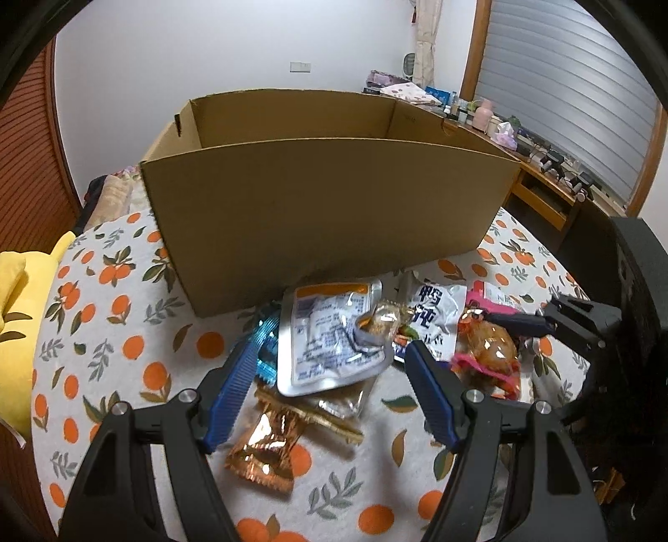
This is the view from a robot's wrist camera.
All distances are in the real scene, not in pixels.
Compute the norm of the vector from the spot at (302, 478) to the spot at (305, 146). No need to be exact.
173 mm
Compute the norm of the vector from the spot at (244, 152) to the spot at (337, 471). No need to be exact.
171 mm
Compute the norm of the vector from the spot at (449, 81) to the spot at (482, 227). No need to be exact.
2031 mm
